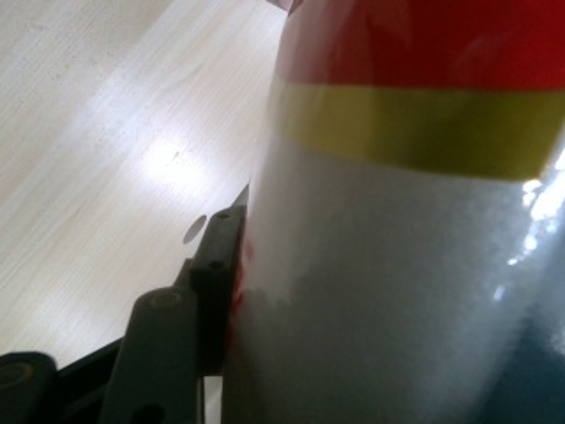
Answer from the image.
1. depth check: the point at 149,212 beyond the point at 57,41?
yes
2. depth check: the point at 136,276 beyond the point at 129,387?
yes
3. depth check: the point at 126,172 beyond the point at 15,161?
yes
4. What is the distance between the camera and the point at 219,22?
282 millimetres
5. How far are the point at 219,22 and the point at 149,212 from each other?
197 millimetres
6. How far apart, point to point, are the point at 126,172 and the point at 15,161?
104 millimetres
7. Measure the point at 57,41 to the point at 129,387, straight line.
181 millimetres
